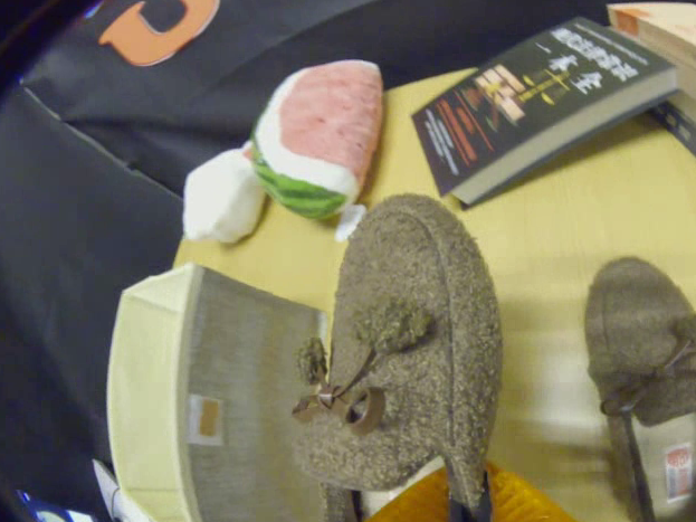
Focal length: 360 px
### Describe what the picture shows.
A wooden table holds fuzzy brown slippers with bows, a watermelon-slice plush, a cream fabric bin and some books, with dark fabric behind.

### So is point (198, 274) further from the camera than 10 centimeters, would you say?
Yes.

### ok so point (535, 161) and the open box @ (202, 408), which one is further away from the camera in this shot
Point (535, 161).

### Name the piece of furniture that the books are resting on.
A light wooden table

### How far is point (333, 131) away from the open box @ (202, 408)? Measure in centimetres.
Roughly 33.4 centimeters.

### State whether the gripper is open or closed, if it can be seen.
Can't tell from this view

